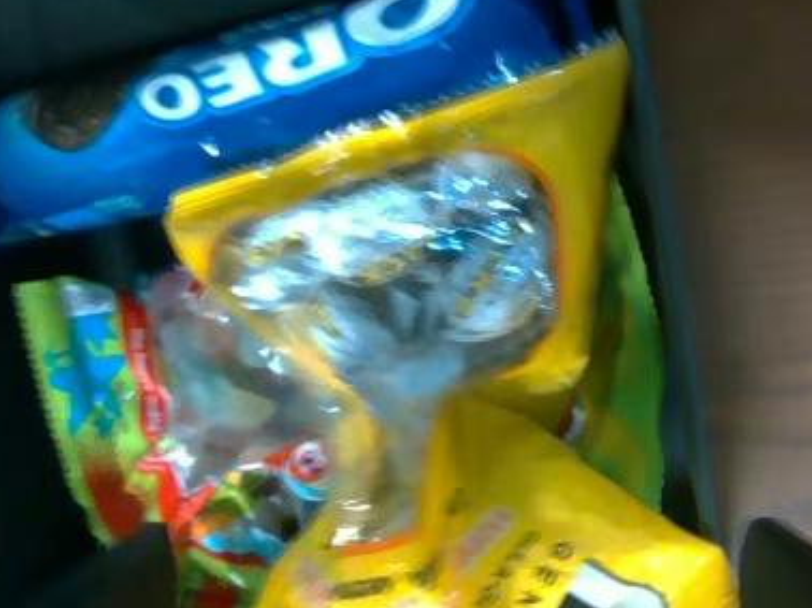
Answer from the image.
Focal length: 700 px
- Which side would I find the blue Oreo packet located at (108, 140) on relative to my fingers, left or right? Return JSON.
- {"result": "left"}
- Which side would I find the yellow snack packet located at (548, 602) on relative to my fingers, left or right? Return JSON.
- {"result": "right"}
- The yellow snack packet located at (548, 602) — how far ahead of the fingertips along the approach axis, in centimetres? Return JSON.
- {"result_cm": 3}
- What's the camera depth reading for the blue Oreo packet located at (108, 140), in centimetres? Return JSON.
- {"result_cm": 18}
